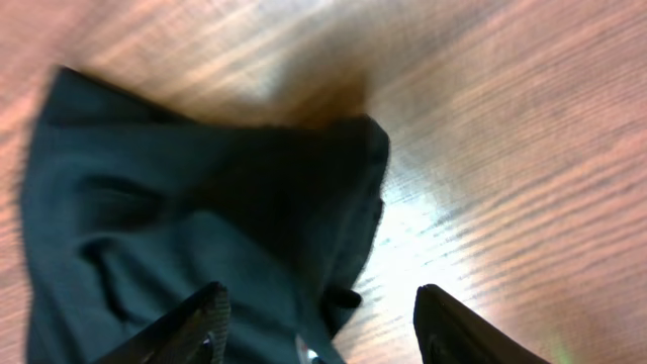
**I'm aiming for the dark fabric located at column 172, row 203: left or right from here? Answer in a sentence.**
I'd say left.

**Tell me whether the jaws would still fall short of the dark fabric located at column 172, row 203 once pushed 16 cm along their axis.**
No

